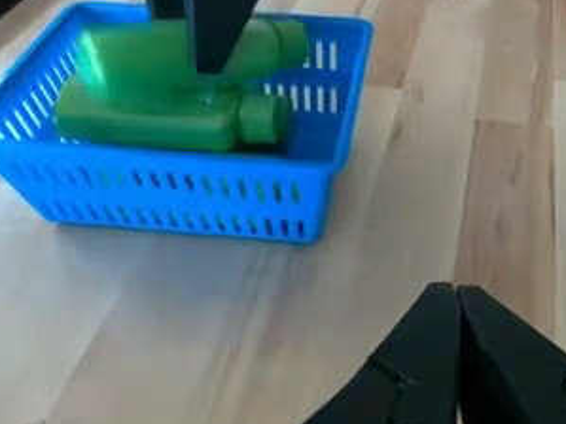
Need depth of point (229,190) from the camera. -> 26.0 cm
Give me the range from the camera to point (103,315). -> 26.7 cm
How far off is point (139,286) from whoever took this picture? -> 27.5 cm
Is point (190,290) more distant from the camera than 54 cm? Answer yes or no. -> no
